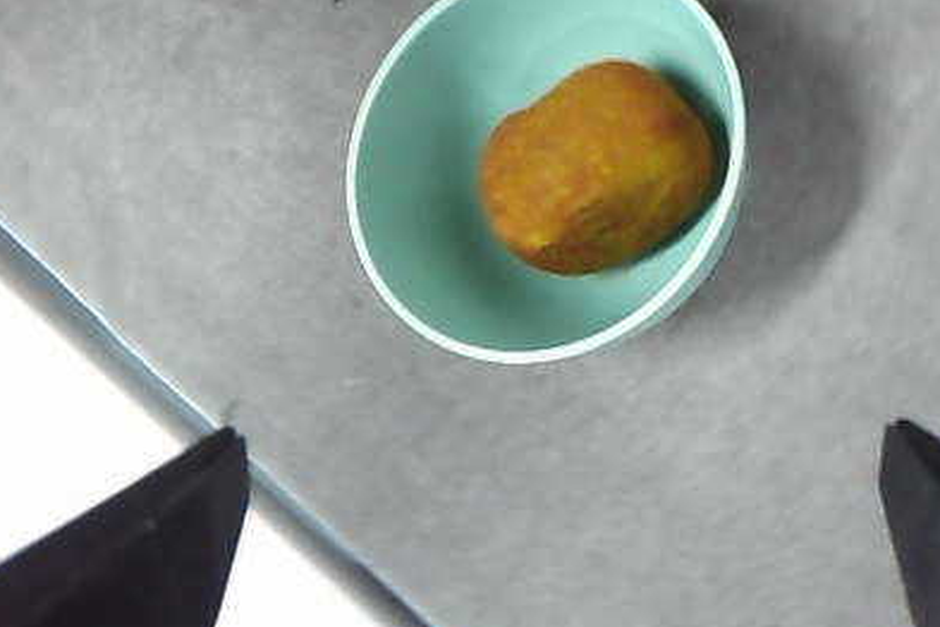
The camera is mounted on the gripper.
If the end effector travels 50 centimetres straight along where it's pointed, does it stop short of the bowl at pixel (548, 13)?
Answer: No.
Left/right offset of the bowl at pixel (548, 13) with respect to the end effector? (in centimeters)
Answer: 0.5 centimetres left.
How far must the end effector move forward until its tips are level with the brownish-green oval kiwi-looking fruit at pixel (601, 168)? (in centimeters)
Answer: 17.9 centimetres.
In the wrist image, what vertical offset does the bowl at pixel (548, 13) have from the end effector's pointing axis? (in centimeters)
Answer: 0.6 centimetres up.
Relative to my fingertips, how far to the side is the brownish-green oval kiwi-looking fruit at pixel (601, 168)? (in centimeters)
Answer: 1.0 centimetres right.
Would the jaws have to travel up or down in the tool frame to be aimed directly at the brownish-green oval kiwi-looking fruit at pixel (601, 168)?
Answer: Down.
